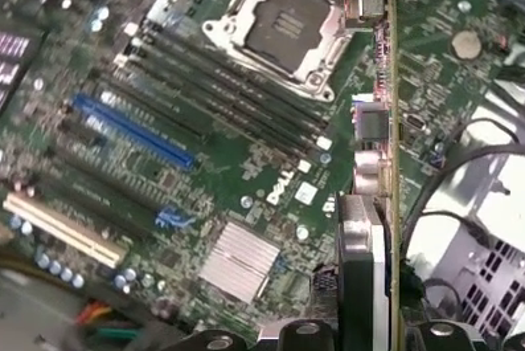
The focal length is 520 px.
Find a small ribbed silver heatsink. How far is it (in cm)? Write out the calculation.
Location: (238, 261)
Opposite edges: (224, 292), (256, 236)
Size in the image = sqrt((256 - 224)^2 + (292 - 236)^2) = 64 px
True size ≈ 4.4 cm
Distance from the camera = focal length * true size / size in the image = 520 * 4.4 / 64 = 35.8 cm
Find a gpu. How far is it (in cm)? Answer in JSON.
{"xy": [377, 208], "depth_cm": 14.3}
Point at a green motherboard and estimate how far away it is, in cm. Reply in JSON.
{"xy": [184, 74], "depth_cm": 35.8}
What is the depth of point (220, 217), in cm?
36.3
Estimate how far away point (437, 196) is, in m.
0.376
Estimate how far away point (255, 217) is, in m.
0.365
